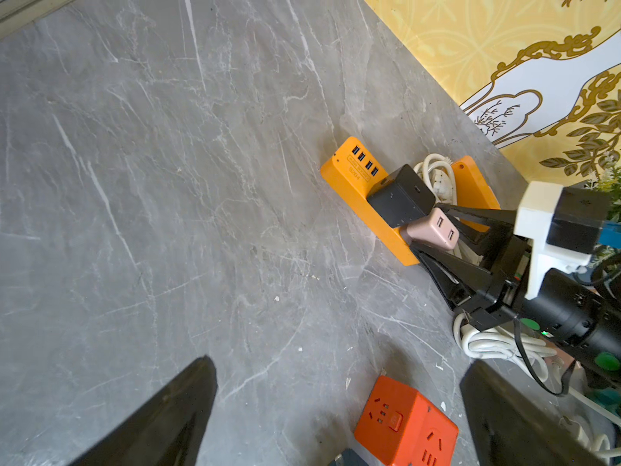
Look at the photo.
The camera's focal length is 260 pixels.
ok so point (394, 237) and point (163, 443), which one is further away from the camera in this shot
point (394, 237)
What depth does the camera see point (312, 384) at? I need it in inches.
9.8 inches
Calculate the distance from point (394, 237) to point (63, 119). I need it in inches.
12.1 inches
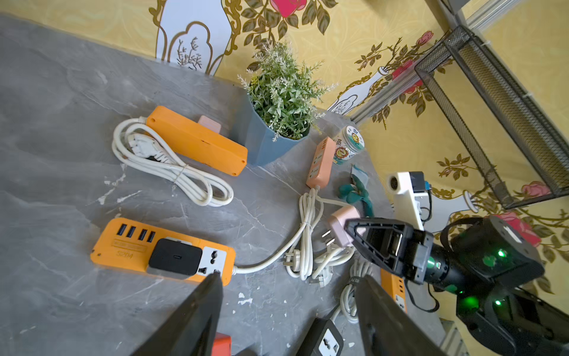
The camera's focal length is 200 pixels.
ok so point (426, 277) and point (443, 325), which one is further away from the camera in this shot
point (443, 325)
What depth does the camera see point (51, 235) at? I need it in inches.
8.6 inches
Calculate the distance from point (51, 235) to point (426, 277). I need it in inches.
17.3 inches
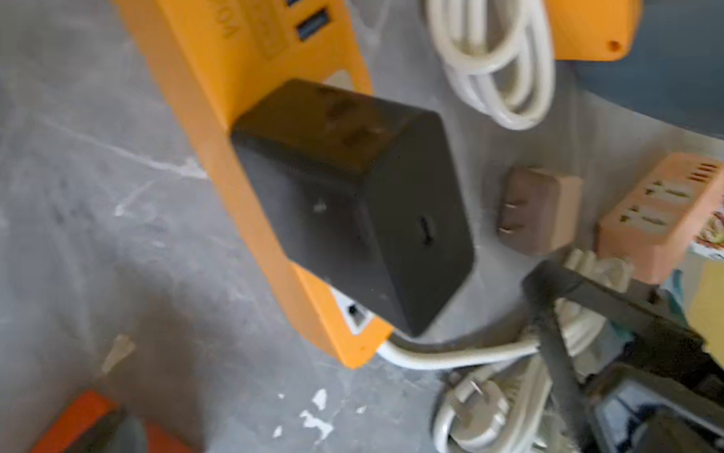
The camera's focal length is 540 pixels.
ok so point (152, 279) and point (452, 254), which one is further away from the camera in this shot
point (152, 279)
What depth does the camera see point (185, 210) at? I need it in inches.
6.7 inches
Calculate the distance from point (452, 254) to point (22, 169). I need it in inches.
4.2 inches
